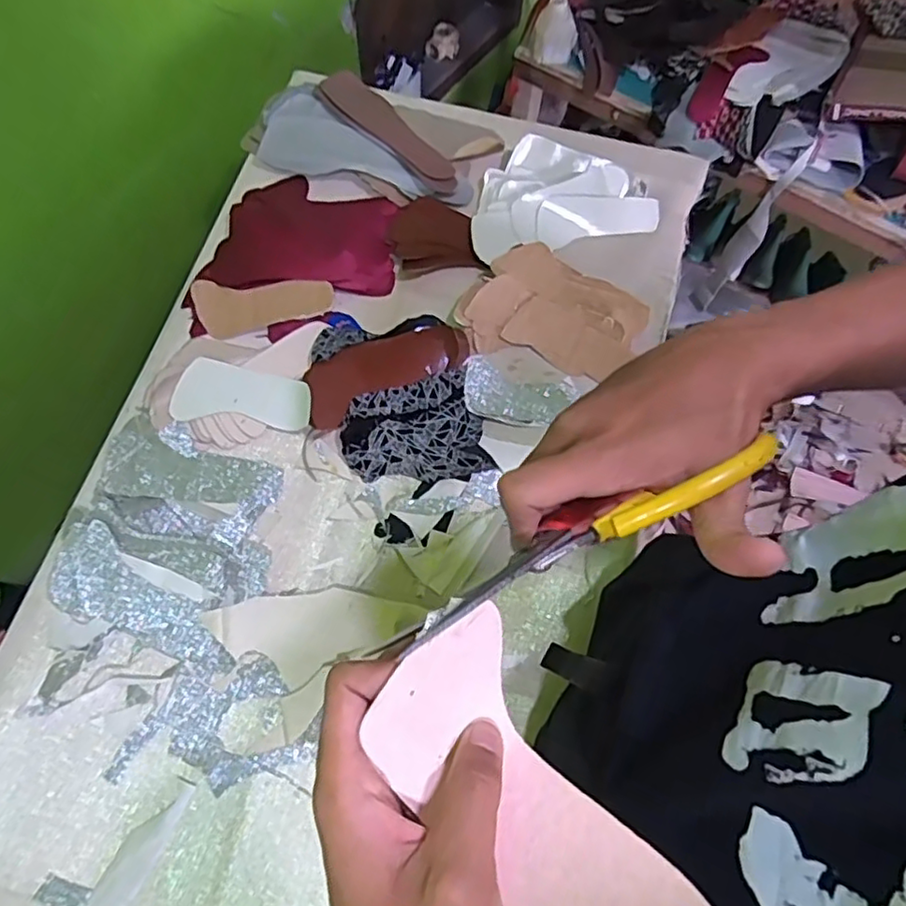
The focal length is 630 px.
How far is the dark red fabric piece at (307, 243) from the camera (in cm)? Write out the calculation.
Endpoints: (195, 276), (395, 284)
Physical size: about 25.5 cm
Apparent size = sqrt((395 - 195)^2 + (284 - 276)^2) = 200 px
Distance = focal length * physical size / apparent size = 630 * 25.5 / 200 = 80.3 cm
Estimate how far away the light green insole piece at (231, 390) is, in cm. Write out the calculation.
Endpoints: (175, 387), (311, 401)
Physical size: about 15.6 cm
Apparent size = sqrt((311 - 175)^2 + (401 - 387)^2) = 137 px
Distance = focal length * physical size / apparent size = 630 * 15.6 / 137 = 71.7 cm
